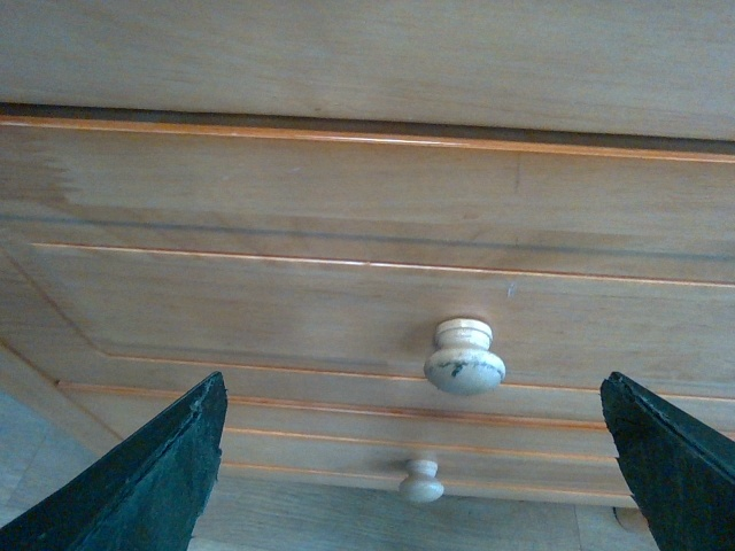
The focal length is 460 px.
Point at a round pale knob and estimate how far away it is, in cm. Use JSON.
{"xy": [419, 488], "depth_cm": 25.4}
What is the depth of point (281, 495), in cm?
42.6
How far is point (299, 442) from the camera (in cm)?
25.8
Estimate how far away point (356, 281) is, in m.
0.14
